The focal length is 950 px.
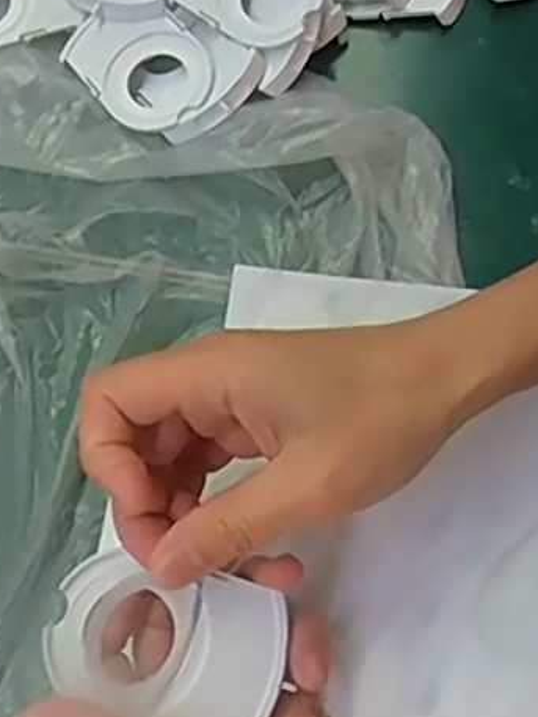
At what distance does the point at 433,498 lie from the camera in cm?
36.4

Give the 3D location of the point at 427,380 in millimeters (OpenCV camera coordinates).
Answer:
(51, 7, 306)

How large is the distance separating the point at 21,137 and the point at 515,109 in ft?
0.759

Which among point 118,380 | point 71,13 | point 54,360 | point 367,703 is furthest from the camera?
point 71,13

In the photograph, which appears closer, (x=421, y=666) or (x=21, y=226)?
(x=421, y=666)

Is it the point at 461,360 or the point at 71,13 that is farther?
the point at 71,13

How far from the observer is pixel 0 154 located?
1.461ft

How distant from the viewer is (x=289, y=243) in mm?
415

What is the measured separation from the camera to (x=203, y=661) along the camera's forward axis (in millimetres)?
322

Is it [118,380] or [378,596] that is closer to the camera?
[118,380]

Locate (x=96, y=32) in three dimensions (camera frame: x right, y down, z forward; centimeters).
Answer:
(-8.4, -15.9, 45.2)

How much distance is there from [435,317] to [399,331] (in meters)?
0.014

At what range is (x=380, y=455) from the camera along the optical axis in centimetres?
30.0

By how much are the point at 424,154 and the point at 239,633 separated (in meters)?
0.213

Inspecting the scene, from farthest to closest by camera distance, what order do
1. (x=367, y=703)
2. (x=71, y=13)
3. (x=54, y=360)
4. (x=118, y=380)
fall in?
(x=71, y=13)
(x=54, y=360)
(x=367, y=703)
(x=118, y=380)

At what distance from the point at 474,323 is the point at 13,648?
0.687ft

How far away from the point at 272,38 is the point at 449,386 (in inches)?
8.53

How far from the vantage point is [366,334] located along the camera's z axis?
0.312m

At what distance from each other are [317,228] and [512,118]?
104 mm

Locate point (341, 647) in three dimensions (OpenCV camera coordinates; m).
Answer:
(0.026, 0.103, 0.355)

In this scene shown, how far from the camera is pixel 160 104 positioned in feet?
1.456

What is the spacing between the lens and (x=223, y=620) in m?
0.326

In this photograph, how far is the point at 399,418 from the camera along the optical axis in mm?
301
